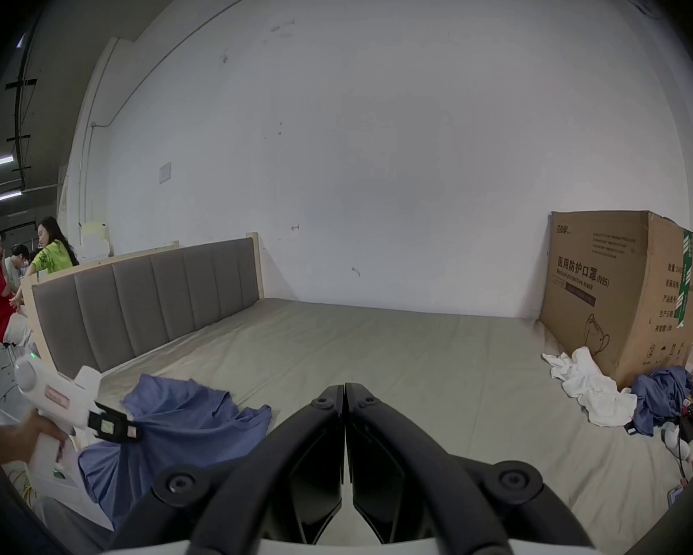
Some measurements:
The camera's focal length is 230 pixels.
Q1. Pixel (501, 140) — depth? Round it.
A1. Roughly 76 cm from the viewpoint.

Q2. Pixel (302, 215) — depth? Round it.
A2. Roughly 116 cm from the viewpoint.

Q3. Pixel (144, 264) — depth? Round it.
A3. Roughly 65 cm from the viewpoint.

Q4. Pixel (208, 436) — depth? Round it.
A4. Roughly 35 cm from the viewpoint.

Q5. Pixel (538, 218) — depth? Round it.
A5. Roughly 78 cm from the viewpoint.

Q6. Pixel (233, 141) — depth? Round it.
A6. Roughly 121 cm from the viewpoint.

